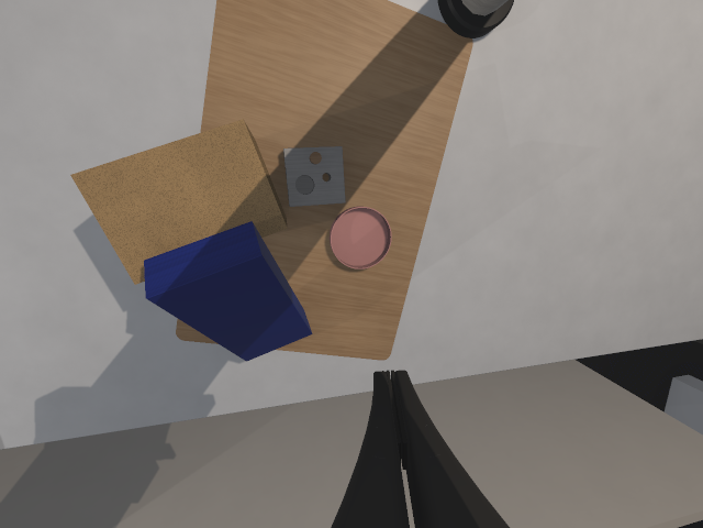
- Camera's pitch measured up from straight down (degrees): 18
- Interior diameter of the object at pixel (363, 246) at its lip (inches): 3.0
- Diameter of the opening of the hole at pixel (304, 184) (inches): 0.9
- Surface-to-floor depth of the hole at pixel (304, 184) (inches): 0.5
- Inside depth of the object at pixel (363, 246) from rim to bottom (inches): 0.5
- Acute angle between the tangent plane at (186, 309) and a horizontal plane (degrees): 43
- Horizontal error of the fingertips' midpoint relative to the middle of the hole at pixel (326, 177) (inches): 3.6
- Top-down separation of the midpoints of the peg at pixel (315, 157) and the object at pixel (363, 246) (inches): 4.3
